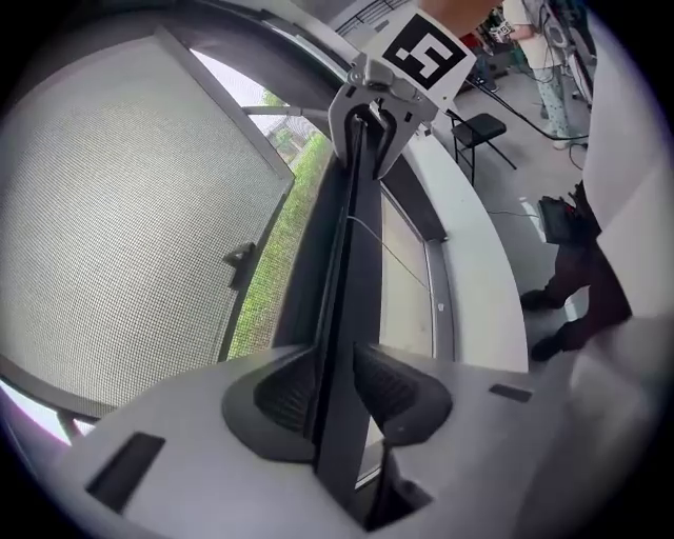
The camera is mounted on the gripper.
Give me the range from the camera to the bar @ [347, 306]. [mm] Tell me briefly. Along the camera's viewing axis, the bar @ [347, 306] is 120 millimetres out.
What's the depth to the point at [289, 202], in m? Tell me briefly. From the viewpoint of this photo, the point at [289, 202] is 0.512 metres away.
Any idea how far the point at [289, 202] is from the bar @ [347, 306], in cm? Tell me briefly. The point at [289, 202] and the bar @ [347, 306] sit about 49.8 centimetres from each other.
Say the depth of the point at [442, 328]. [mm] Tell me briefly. Relative to the camera, the point at [442, 328] sits at a depth of 591 millimetres.
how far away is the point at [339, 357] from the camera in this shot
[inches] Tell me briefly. From where the picture was taken, the point at [339, 357] is about 4.1 inches away.
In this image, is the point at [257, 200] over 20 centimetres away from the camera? yes
